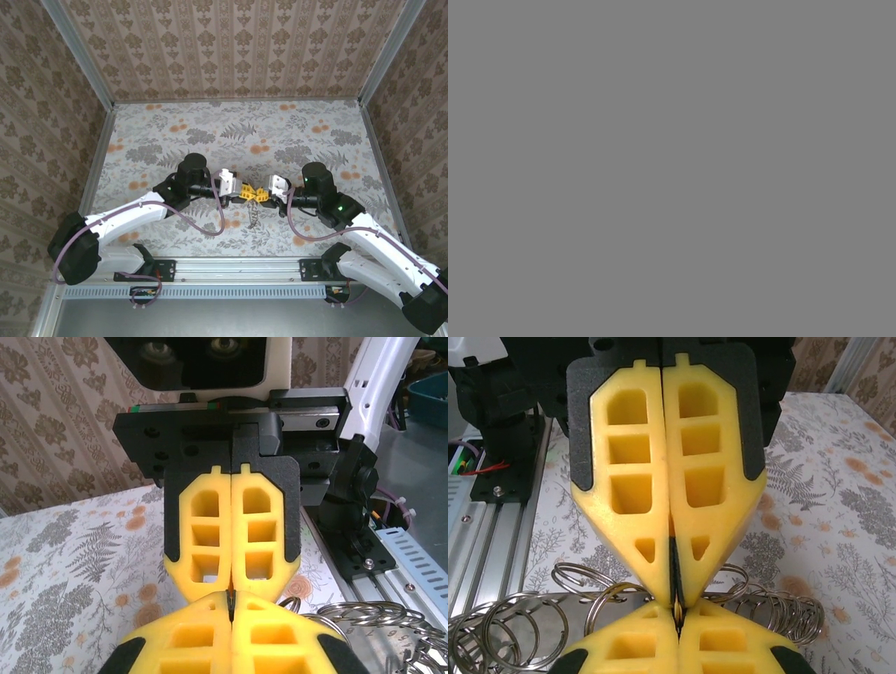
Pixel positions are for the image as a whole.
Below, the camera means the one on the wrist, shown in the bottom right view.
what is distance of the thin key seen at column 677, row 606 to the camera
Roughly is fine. 8 centimetres
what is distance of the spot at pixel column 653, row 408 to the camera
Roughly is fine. 8 centimetres
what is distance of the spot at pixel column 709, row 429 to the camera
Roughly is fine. 8 centimetres
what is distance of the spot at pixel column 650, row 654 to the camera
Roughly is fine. 7 centimetres
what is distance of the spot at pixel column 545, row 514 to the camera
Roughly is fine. 38 centimetres
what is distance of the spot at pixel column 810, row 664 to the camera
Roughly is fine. 30 centimetres
